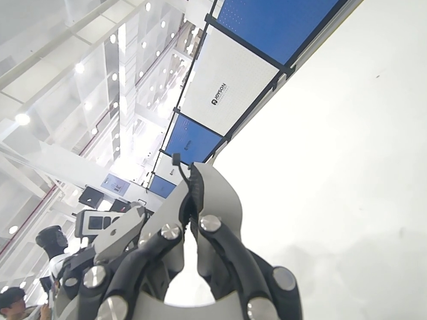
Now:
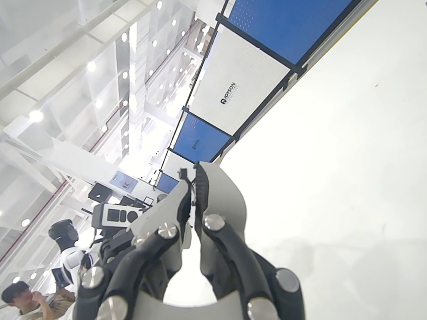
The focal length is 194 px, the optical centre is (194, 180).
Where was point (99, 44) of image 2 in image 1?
[87, 45]
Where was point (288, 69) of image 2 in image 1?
[277, 70]
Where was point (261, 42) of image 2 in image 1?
[250, 43]
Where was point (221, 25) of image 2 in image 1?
[210, 27]
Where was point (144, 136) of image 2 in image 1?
[136, 138]
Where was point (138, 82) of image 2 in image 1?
[129, 83]
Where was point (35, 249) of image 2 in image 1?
[24, 256]
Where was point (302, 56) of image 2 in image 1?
[291, 56]
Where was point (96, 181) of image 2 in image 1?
[86, 184]
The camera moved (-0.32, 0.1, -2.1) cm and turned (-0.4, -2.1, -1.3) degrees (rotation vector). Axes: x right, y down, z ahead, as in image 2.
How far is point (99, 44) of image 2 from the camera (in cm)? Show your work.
In image 1: (87, 45)
Lens distortion: small
With the camera's turn undone = (87, 45) rotated by (0.4, 2.1, 1.3) degrees = (99, 43)
Parallax in y = 43 - 44 = -1 px, too small to triangulate
Estimated depth ≈ 591.2 cm
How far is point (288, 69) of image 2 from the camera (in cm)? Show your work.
In image 1: (277, 70)
Lens distortion: small
With the camera's turn undone = (277, 70) rotated by (0.4, 2.1, 1.3) degrees = (288, 68)
Parallax in y = 68 - 69 = -1 px, too small to triangulate
Estimated depth ≈ 216.8 cm
